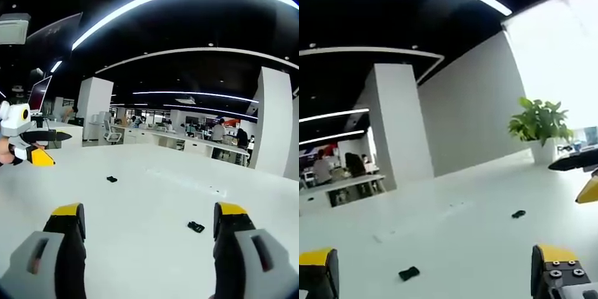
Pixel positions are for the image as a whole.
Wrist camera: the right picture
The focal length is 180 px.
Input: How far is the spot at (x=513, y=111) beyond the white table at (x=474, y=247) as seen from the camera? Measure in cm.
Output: About 212 centimeters
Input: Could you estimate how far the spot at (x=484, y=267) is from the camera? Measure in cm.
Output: About 20 centimeters
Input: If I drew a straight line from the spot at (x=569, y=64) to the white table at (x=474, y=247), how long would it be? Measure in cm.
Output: About 234 centimeters
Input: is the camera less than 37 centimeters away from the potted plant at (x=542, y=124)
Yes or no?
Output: No
